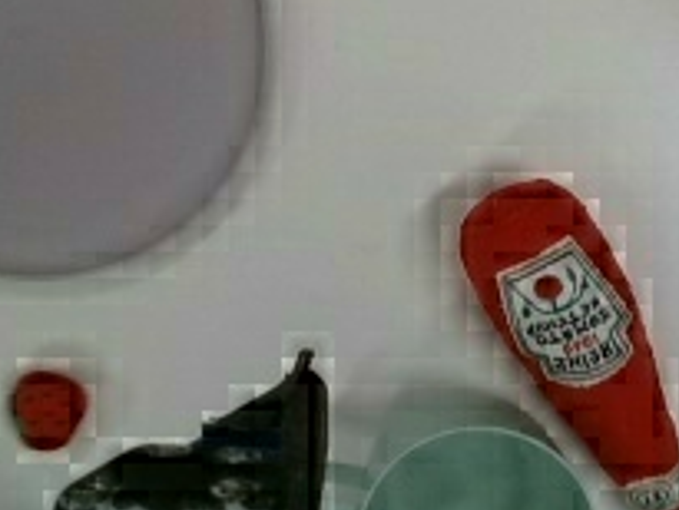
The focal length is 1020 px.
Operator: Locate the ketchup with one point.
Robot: (x=577, y=342)
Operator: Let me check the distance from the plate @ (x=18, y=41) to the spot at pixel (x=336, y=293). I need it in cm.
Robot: 20.3
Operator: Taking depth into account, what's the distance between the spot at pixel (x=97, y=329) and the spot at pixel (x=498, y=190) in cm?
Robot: 22.2
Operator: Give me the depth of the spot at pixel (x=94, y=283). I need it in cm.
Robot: 54.0
